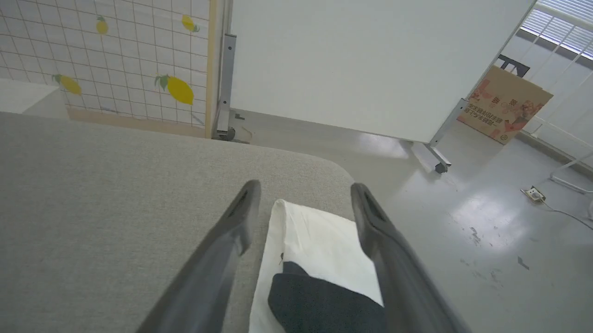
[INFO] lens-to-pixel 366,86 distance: 101.5 centimetres
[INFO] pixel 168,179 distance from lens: 27.4 centimetres
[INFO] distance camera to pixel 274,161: 37.3 centimetres
